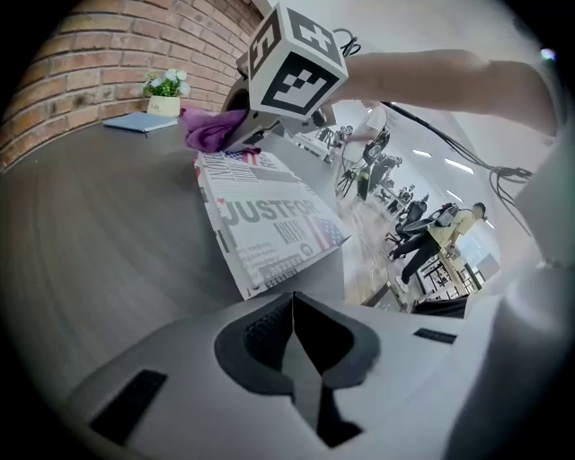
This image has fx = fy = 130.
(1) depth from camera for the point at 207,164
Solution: Roughly 5.9 inches.
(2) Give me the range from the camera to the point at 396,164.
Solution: Somewhere near 124.3 inches.
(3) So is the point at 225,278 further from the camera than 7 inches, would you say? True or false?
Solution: False.
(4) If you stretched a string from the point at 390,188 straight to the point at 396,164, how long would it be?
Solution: I get 33.2 inches.
